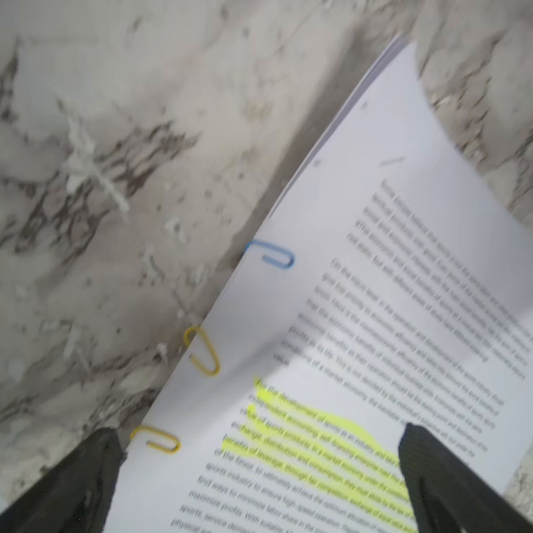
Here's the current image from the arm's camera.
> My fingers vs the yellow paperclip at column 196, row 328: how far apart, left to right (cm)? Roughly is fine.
2 to the left
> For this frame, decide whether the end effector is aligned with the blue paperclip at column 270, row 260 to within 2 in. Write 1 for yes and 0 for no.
1
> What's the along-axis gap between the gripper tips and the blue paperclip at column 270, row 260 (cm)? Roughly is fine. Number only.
5
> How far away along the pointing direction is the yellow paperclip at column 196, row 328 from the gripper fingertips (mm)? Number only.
33
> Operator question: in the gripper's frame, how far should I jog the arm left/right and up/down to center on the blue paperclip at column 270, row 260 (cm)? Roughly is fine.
1 to the right, 4 up
